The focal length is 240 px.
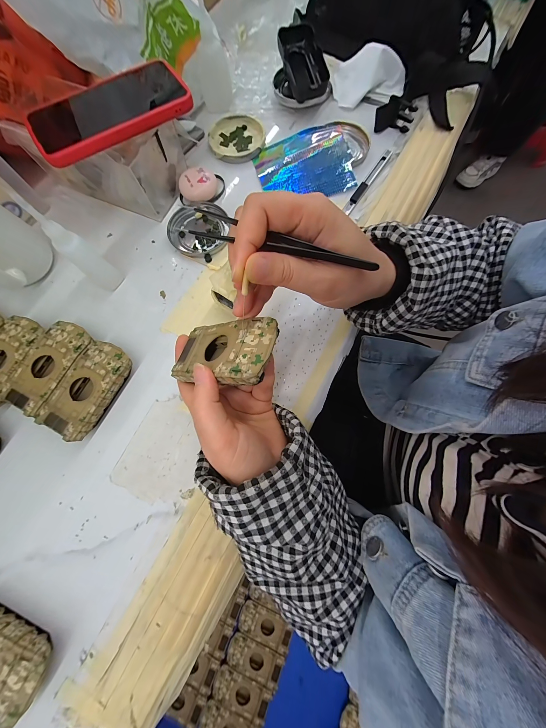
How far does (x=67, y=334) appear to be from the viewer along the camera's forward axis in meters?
0.257

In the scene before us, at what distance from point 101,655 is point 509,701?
29.2cm

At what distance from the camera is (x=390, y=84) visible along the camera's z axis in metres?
0.368

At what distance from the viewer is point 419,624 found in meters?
0.150

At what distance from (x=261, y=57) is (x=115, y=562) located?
28.66 inches

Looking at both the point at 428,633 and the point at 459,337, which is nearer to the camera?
the point at 428,633

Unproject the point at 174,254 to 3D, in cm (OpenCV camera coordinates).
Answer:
(-12.5, -13.9, 30.3)

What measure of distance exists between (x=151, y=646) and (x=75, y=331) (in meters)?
0.304

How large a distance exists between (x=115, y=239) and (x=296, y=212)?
29.1 centimetres

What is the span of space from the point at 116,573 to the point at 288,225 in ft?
1.072

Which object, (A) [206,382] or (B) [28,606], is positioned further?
(B) [28,606]

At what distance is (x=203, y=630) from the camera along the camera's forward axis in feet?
0.693

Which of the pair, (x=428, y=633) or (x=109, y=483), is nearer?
(x=428, y=633)

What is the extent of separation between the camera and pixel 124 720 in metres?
0.195

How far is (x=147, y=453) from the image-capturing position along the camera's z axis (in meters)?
0.246

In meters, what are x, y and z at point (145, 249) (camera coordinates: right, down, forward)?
(-0.166, -0.148, 0.308)

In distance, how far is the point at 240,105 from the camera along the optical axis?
0.360m

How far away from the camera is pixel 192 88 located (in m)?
0.350

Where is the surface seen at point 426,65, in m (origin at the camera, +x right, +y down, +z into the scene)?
(0.217, -0.420, 0.335)

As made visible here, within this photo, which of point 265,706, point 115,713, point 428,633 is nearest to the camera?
point 428,633

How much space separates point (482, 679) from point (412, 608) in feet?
0.134

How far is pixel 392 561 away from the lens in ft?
0.610

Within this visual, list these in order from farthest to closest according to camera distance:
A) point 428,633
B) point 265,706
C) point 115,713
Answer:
1. point 265,706
2. point 115,713
3. point 428,633
